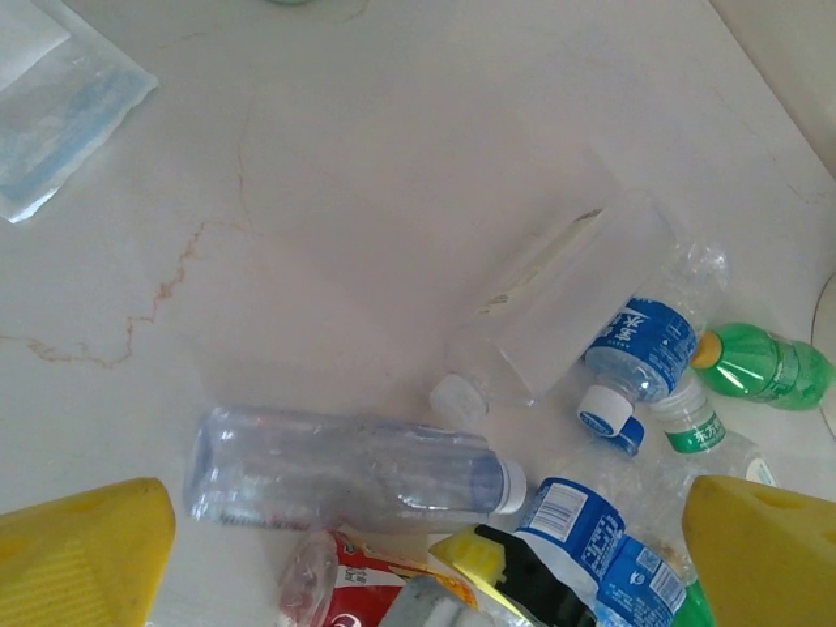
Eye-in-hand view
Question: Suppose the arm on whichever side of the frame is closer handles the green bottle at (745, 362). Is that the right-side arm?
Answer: Yes

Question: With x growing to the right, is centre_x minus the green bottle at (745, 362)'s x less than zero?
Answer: Yes

